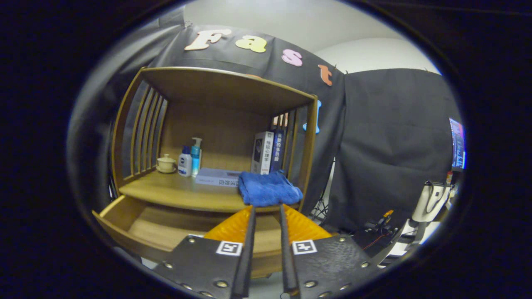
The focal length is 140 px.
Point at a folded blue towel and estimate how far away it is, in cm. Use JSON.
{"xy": [269, 189], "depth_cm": 35.8}
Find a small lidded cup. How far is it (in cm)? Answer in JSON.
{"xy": [166, 163], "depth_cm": 43.2}
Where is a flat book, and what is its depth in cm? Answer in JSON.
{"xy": [218, 176], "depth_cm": 48.1}
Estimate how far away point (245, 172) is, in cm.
46.3
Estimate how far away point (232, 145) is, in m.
0.634
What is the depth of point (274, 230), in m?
0.378
